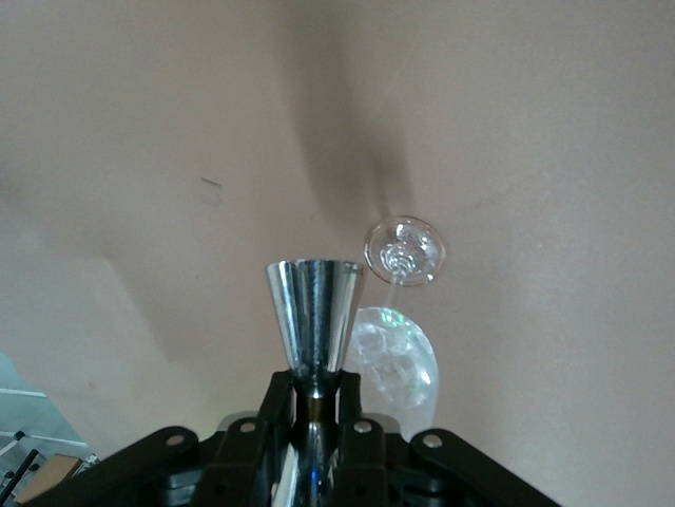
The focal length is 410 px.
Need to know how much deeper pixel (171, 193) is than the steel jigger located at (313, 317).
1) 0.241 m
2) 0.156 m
1
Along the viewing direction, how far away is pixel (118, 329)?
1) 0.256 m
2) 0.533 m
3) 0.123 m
2
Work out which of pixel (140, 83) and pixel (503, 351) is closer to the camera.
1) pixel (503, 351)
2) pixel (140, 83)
2
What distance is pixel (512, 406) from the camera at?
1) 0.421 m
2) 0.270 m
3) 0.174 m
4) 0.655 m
1
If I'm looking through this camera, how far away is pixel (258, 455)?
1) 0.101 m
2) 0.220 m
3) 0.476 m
1
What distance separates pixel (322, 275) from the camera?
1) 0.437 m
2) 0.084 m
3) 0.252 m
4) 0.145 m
4
